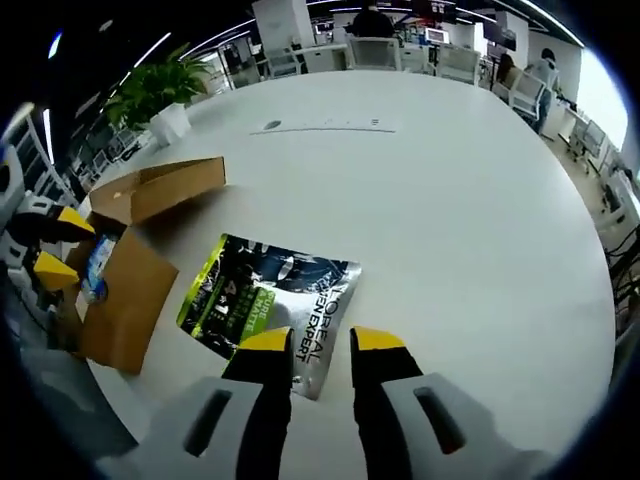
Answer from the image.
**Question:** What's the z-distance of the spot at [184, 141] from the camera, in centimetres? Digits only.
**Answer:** 50.2

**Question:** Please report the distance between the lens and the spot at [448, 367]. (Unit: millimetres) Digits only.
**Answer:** 119

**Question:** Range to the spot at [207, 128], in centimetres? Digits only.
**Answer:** 50.9

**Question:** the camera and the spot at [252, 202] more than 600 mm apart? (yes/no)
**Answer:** no

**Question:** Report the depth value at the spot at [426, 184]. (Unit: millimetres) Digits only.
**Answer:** 228

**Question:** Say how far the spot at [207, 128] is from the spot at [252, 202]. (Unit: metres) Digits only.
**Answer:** 0.456

